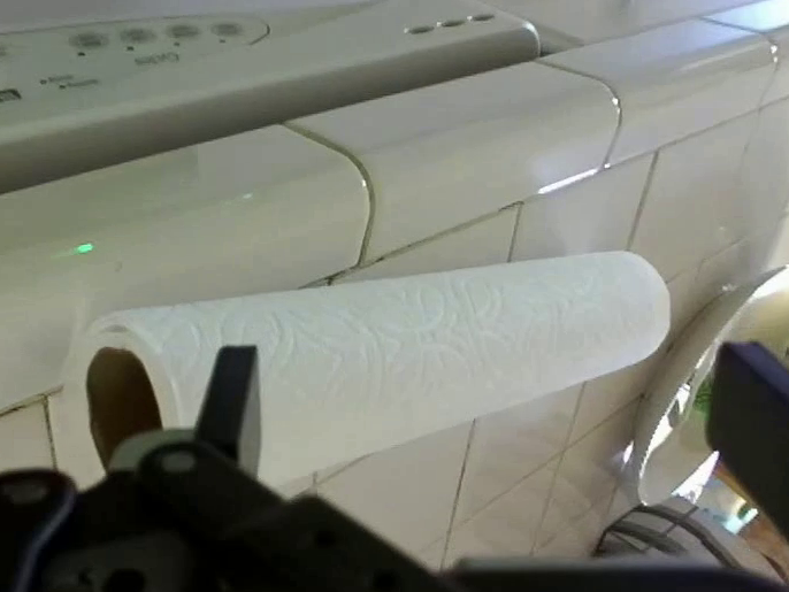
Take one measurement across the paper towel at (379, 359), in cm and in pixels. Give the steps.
Real span ≈ 5.6 cm
Edges: (370, 281), (391, 447)
Span in the image = √((391 − 370)² + (447 − 281)²) = 167 px
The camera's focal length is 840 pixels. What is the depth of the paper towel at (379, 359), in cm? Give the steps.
Depth = focal length × real span / span in the image = 840 × 5.6 / 167 = 28.2 cm
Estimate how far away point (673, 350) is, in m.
0.582
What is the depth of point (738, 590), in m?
0.092
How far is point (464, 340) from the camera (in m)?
0.291
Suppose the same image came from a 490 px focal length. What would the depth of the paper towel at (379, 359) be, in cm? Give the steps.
Depth = focal length × real span / span in the image = 490 × 5.6 / 167 = 16.4 cm
